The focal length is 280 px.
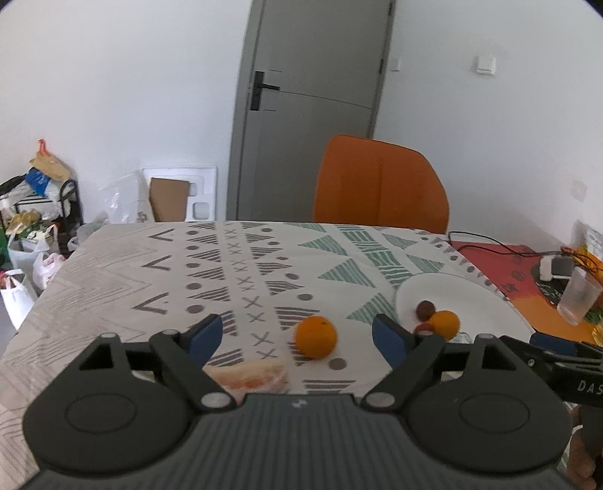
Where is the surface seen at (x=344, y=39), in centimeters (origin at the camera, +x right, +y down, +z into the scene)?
(27.8, -130.0, 133.4)

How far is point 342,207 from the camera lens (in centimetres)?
74.8

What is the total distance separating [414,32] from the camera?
1.143 metres

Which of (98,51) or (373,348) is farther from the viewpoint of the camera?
(98,51)

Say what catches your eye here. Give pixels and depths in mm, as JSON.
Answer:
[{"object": "orange", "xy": [316, 336], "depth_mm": 252}, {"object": "patterned tablecloth", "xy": [113, 271], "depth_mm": 318}]

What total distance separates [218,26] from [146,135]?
759mm

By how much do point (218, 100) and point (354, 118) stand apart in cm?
84.8

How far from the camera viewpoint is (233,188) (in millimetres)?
1653

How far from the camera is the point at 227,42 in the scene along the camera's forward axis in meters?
1.206

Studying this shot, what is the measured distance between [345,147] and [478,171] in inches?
25.00

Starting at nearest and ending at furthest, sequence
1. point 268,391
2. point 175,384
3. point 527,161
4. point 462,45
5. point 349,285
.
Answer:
1. point 175,384
2. point 268,391
3. point 349,285
4. point 527,161
5. point 462,45

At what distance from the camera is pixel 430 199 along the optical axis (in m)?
0.829

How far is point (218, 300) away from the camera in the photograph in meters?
0.305

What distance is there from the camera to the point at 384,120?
1566 mm

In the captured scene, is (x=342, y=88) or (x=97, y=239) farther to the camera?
(x=342, y=88)

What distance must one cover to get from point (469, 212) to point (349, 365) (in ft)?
3.451

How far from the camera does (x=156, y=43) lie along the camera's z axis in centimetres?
108.9

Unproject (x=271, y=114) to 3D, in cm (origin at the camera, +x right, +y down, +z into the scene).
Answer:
(-15.8, -80.0, 149.2)
